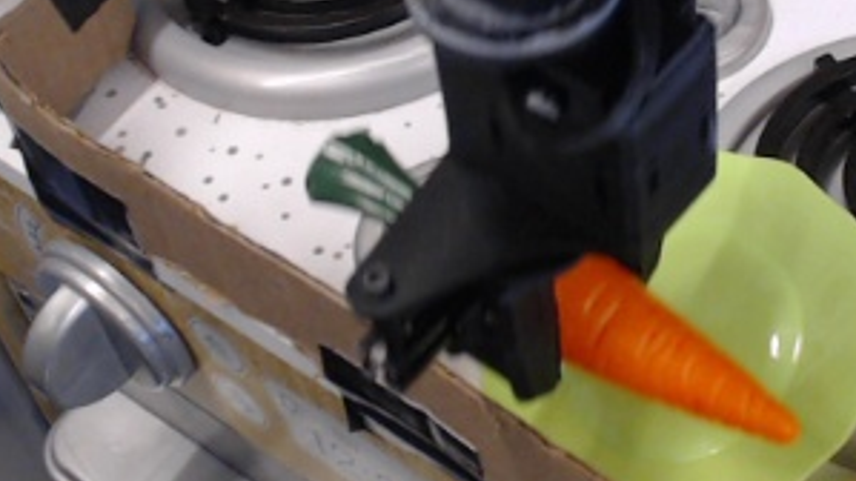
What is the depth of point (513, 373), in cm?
35.3
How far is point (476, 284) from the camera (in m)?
0.335
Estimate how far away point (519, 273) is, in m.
0.338
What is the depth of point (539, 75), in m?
0.300
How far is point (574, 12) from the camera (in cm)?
30.2
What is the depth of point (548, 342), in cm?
35.7
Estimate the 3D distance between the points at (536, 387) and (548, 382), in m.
0.005
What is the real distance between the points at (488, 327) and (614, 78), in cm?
7.3
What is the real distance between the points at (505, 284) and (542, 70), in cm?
5.8
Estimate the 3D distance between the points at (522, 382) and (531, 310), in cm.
2.3
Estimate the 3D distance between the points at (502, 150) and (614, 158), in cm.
3.2
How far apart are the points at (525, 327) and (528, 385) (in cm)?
2.1
